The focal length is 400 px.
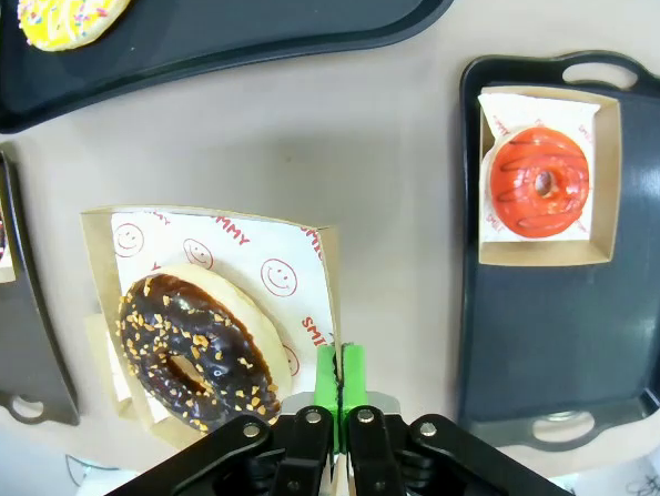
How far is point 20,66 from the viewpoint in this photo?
34.3 cm

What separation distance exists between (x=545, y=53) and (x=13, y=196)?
579 mm

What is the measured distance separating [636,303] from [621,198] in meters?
0.121

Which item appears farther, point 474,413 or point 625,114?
point 474,413

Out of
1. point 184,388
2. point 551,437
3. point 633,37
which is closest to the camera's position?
point 184,388

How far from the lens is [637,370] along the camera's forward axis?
1.199ft

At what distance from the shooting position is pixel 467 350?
370 mm

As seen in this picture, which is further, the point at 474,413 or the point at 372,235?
the point at 474,413

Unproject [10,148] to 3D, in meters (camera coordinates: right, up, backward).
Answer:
(-0.393, 0.127, -0.374)

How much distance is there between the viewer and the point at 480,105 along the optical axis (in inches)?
11.20

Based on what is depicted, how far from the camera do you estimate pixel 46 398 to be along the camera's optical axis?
479 millimetres

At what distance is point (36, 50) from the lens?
0.337 meters

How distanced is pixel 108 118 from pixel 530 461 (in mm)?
633

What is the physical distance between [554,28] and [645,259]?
0.249m

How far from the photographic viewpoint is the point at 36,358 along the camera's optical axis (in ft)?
1.496

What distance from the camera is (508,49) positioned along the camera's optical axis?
11.90 inches

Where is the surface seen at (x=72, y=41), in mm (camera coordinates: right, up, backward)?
(-253, 206, -302)
